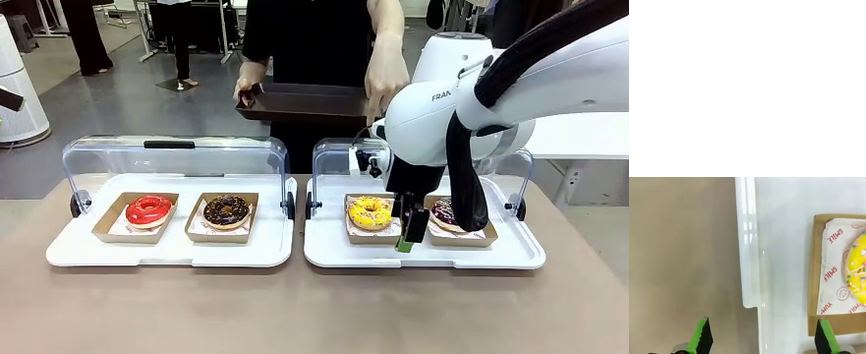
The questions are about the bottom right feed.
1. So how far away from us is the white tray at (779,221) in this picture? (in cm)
19.8 centimetres.
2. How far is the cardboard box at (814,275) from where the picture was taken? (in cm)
20.9 centimetres.
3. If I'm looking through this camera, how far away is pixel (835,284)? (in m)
0.211 metres.
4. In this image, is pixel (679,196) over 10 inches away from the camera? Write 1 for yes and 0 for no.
0
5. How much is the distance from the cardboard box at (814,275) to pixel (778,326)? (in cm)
7.8 centimetres.
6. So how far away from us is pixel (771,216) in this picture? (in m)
0.197 metres.
